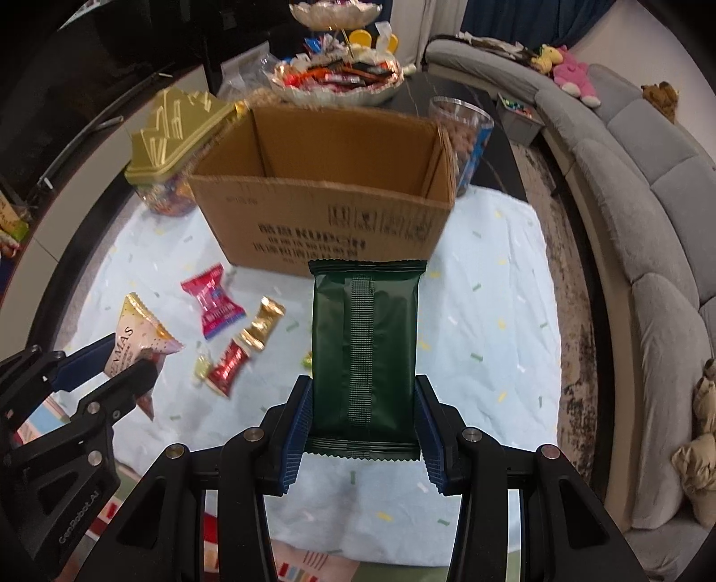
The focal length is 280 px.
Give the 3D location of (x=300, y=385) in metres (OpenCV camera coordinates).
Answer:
(-0.025, 0.032, 0.110)

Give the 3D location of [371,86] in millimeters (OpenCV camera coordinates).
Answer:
(18, -404, 384)

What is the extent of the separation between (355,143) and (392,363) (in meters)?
0.282

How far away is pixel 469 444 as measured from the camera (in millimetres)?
72

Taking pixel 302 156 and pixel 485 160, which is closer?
pixel 302 156

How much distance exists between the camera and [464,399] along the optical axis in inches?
10.79

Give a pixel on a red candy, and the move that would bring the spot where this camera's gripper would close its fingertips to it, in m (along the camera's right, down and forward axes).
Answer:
[228, 365], offset (-0.139, 0.023, 0.129)

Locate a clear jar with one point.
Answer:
[466, 134]

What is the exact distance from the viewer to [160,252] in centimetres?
32.9

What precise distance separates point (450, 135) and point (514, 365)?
0.311 metres

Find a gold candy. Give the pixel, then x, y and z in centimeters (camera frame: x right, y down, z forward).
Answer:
(264, 323), at (-10.7, 1.6, 29.1)

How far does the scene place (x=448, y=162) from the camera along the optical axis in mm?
221

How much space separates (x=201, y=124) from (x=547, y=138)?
1.643 meters

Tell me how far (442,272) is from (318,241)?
0.555 ft

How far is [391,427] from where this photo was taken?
10.9 centimetres

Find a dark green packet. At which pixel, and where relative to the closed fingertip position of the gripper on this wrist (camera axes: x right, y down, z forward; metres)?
[365, 323], offset (0.000, -0.030, -0.013)

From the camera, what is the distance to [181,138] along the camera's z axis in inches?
11.16

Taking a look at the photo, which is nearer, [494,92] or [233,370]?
[233,370]

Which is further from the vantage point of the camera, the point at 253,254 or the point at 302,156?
the point at 302,156

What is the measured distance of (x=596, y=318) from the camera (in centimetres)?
77.7

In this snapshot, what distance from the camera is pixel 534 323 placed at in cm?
31.5
